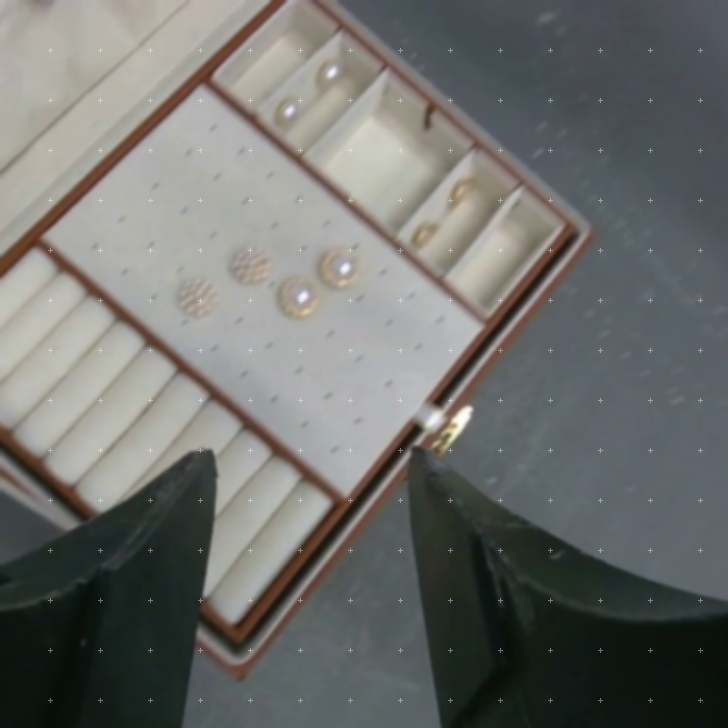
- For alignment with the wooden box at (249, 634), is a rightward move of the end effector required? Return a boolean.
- False
